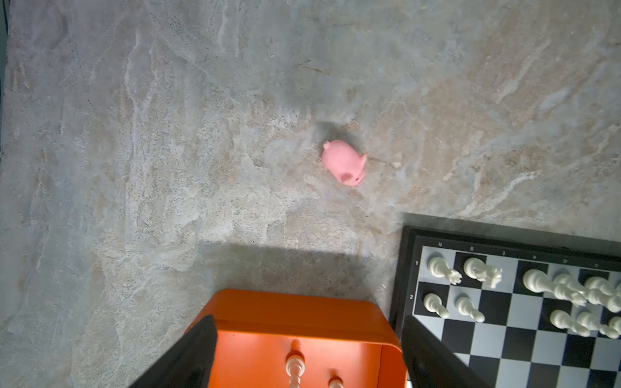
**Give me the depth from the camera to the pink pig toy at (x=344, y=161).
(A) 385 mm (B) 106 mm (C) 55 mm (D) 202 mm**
(D)

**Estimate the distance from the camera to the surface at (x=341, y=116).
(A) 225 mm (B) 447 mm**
(A)

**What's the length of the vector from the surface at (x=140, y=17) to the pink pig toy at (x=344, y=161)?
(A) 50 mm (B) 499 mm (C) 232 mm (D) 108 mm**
(C)

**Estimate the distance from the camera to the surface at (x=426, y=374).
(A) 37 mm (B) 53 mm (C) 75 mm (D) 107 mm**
(C)

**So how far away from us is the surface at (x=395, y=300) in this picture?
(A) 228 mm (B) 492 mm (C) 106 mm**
(A)

